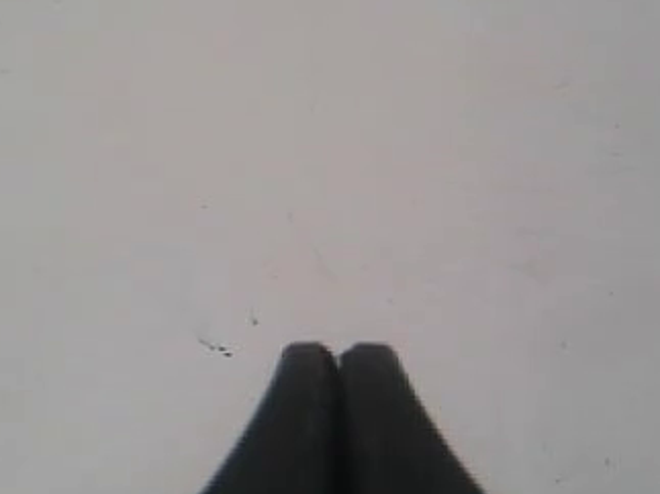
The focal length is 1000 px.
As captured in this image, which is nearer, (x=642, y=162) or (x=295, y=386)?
(x=295, y=386)

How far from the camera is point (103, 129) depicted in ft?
1.458

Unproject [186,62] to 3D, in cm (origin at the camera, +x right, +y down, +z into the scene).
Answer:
(-7.0, -9.0, 48.5)

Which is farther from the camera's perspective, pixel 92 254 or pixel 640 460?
pixel 92 254

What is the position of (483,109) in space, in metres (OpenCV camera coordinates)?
(0.067, -0.060, 0.437)

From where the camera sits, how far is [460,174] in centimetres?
40.1

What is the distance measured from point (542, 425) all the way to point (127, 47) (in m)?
0.296

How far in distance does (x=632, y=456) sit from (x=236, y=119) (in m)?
0.226

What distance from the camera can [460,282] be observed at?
1.162 ft

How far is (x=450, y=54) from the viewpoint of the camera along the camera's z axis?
1.550 ft

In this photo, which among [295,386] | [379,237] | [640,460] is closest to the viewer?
[295,386]

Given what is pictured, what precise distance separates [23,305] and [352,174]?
136mm

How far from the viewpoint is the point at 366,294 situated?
1.155 feet

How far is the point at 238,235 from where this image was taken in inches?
15.02

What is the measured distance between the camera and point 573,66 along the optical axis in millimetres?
457

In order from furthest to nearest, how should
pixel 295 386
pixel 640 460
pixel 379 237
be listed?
pixel 379 237
pixel 640 460
pixel 295 386

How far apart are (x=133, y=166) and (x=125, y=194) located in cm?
1.9

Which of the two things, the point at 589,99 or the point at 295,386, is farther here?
the point at 589,99

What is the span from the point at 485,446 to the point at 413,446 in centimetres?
21.6

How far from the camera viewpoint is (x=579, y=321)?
1.104ft

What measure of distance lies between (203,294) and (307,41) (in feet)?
0.599

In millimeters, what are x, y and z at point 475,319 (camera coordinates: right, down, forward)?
(48, 24, 340)

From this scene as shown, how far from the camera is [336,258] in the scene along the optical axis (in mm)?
368
